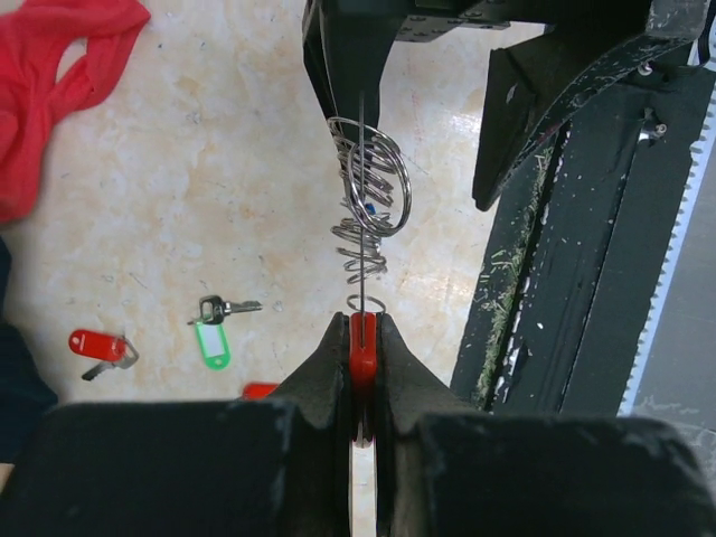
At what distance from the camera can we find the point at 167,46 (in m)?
0.352

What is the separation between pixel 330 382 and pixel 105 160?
1.176ft

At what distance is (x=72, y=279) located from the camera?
1.205 ft

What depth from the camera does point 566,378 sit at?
391mm

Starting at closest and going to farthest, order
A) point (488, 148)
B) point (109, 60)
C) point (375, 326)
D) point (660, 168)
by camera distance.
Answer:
1. point (375, 326)
2. point (488, 148)
3. point (109, 60)
4. point (660, 168)

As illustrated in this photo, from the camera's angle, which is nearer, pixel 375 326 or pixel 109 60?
pixel 375 326

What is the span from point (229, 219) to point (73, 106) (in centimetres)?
14.9

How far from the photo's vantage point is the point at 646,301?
384 mm

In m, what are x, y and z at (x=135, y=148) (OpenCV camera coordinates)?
(-0.189, -0.100, 0.359)

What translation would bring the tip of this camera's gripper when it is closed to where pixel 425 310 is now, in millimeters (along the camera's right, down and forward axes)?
(53, 17, 234)

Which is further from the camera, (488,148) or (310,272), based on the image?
(310,272)

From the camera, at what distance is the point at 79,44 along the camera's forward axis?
34.8 centimetres

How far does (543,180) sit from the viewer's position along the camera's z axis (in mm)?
390

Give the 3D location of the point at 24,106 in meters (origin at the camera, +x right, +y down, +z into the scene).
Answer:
(-0.262, -0.125, 0.334)

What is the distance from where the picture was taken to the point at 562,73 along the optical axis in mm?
159

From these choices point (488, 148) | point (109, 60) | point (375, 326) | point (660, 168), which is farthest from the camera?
point (660, 168)

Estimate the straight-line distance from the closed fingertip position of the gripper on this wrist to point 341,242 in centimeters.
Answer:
23.1

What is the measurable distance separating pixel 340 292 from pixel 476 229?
0.129m

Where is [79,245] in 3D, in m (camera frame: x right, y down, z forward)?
(-0.239, -0.020, 0.365)

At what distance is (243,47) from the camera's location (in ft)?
1.163

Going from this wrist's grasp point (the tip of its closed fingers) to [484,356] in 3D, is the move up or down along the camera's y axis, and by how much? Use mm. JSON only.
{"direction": "down", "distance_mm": 62}

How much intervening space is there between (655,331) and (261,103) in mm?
398

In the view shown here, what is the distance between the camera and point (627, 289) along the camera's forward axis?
38.2 cm

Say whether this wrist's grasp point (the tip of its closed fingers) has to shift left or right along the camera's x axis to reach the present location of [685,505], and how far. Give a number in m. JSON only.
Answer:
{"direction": "right", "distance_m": 0.021}

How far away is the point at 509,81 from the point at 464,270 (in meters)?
0.207

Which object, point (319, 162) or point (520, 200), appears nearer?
point (319, 162)

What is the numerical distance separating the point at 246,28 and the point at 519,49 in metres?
0.253
